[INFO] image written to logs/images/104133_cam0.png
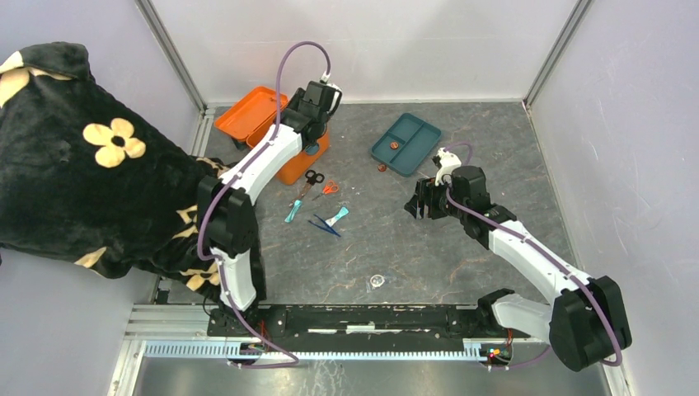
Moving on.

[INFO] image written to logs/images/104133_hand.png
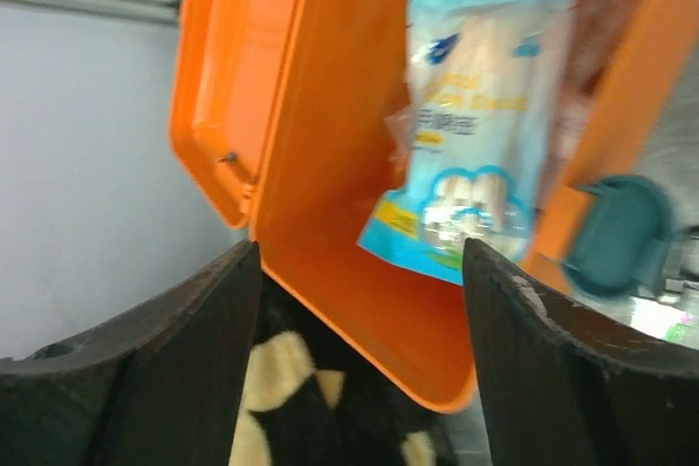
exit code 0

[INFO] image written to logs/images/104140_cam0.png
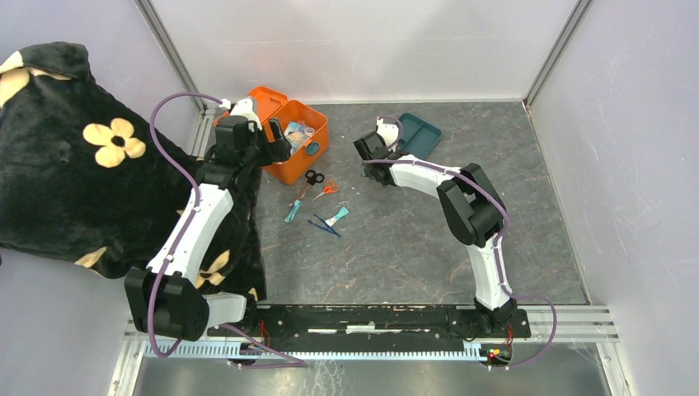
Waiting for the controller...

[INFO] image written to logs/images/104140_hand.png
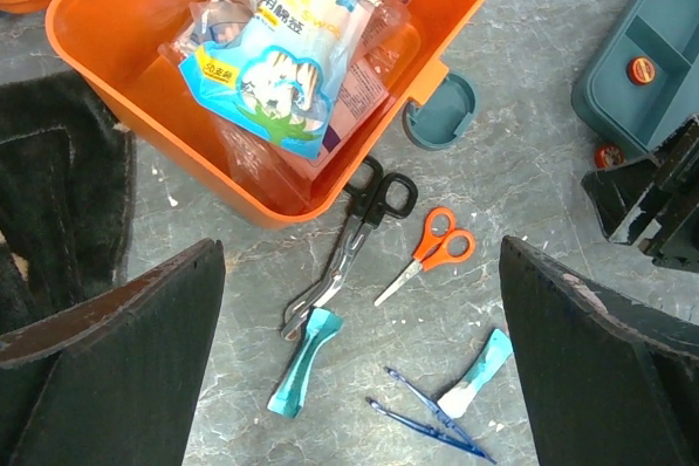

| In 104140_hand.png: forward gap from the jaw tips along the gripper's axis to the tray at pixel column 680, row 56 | 297 millimetres |
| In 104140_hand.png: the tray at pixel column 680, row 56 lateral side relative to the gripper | right |
